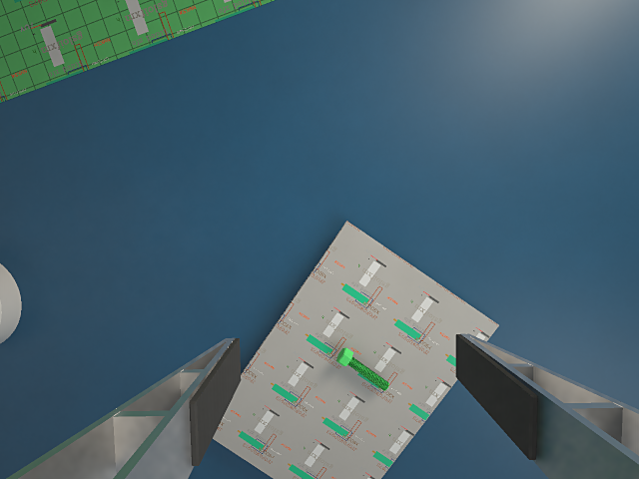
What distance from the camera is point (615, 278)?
263 mm

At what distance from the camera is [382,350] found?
0.26m

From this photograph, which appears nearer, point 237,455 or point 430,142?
point 430,142

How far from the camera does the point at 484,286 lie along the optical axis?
26.7 centimetres

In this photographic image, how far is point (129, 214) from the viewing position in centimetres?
27.0

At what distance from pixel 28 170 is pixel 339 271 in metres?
0.28

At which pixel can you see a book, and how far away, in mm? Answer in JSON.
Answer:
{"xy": [333, 402], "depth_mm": 268}

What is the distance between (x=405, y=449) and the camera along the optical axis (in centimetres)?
28.1

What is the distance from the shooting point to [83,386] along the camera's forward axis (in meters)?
0.28

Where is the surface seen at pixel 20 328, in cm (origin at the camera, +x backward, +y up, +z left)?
(-28.2, -8.1, 27.1)

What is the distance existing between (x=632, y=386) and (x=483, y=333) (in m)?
0.14

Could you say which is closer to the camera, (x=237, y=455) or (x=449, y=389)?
(x=449, y=389)

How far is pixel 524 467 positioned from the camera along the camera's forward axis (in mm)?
280

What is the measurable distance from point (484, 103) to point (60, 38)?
4.122 ft

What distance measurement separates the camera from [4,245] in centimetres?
27.6

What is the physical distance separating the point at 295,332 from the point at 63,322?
21.0 centimetres

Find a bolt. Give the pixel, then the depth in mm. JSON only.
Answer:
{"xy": [360, 368], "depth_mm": 255}

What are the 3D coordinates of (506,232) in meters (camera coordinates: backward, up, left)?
(-0.262, 0.006, -0.157)
